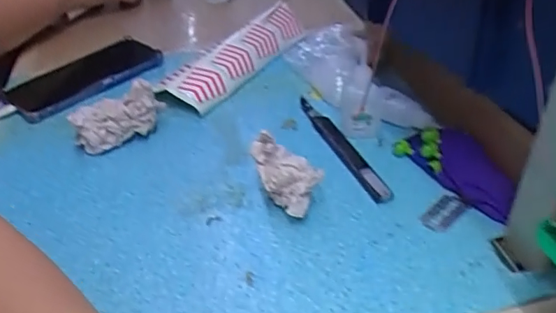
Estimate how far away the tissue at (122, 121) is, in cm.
47.8
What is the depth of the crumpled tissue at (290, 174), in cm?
38.1
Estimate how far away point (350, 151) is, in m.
0.456
